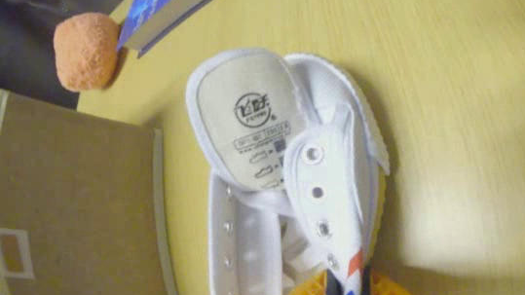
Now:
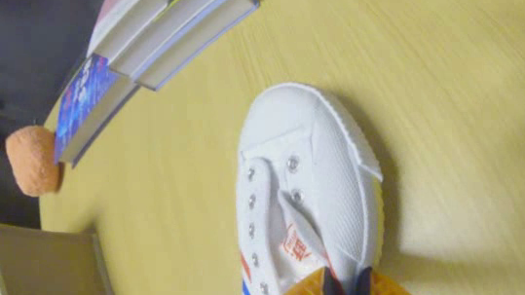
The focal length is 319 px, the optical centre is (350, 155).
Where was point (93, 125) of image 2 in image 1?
out of view
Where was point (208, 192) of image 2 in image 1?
[412, 80]
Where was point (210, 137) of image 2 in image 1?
[423, 12]
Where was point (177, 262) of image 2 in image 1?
hidden
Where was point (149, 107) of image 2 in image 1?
out of view
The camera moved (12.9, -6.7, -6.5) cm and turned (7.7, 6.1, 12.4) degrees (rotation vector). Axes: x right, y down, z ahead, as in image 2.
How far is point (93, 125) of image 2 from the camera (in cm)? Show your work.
Same point in image 1: out of view, so can't triangulate
Depth: about 35.4 cm
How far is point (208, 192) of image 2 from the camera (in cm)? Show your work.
Same point in image 1: (412, 80)
Lens distortion: too large to triangulate
Depth: about 25.3 cm
